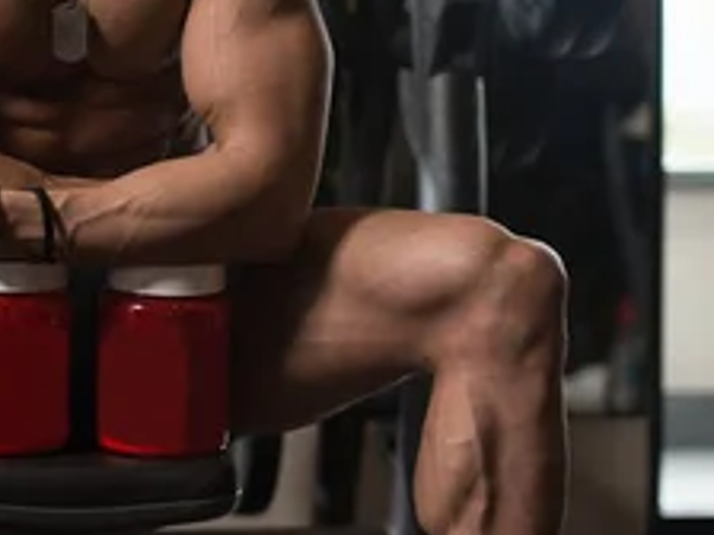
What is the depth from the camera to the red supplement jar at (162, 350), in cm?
246.1
